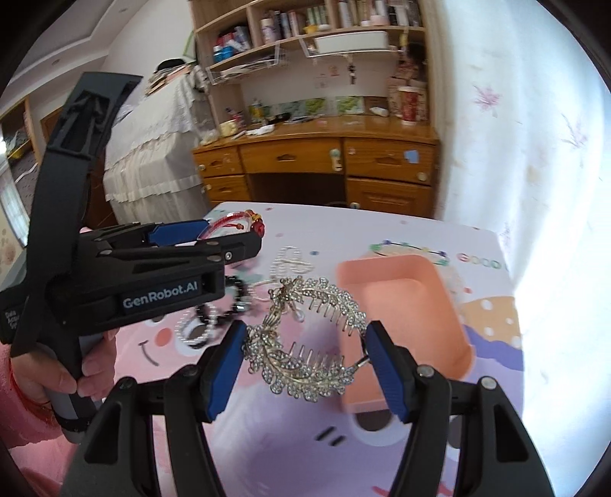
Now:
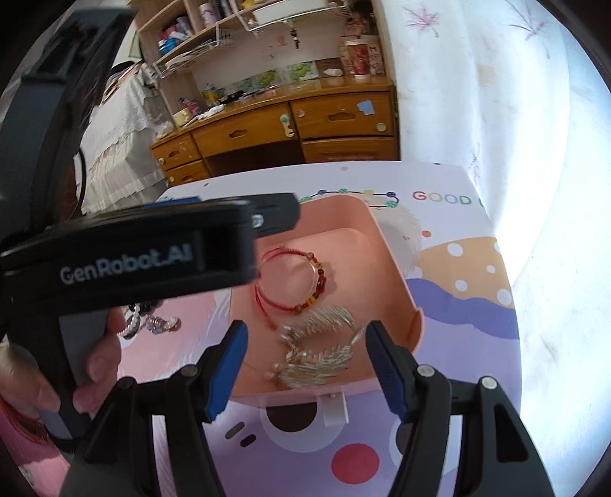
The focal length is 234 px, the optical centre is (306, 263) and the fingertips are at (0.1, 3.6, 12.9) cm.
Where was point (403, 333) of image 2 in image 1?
[451, 362]
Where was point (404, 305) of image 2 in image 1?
[457, 343]
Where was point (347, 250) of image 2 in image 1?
[410, 297]
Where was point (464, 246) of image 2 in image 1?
[493, 302]
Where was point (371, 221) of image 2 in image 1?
[436, 279]
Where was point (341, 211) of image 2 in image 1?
[407, 266]
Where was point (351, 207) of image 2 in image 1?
[417, 263]
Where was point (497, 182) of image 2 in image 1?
[523, 255]
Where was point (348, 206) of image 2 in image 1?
[414, 263]
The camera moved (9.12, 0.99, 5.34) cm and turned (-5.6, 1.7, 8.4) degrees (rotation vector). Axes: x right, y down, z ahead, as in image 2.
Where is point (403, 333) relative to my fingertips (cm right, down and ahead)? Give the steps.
Same point in image 1: (451, 362)
Lens distortion: too large to triangulate
Depth by eye ~ 15.6 cm
Right of the camera ~ 7.1 cm
Down from the camera ~ 5.1 cm
Offset = (right, down, depth) - fingertips = (7.1, 5.1, 15.6) - (0.1, 3.6, 12.9) = (7.0, 1.5, 2.7) cm
Is that point where the fingertips would close? no
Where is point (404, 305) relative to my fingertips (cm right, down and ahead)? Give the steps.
Same point in image 1: (457, 343)
Lens distortion: too large to triangulate
Depth by eye ~ 14.9 cm
Right of the camera ~ 6.7 cm
Down from the camera ~ 2.9 cm
Offset = (right, down, depth) - fingertips = (6.7, 2.9, 14.9) - (0.1, 3.6, 12.9) = (6.6, -0.7, 2.0) cm
Is that point where the fingertips would close? no
